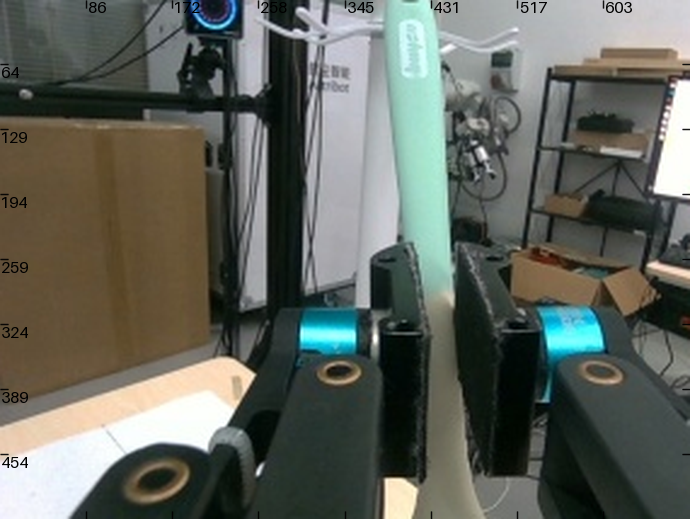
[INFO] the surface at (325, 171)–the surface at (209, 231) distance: 1.9 ft.
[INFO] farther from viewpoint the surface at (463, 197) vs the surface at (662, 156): The surface at (463, 197).
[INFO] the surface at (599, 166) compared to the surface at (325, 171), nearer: The surface at (325, 171).
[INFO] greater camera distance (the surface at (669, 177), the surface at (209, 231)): The surface at (209, 231).
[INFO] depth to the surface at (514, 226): 10.6 ft.
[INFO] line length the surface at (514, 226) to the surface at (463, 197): 1.3 ft.
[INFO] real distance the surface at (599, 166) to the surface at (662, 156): 4.9 ft.
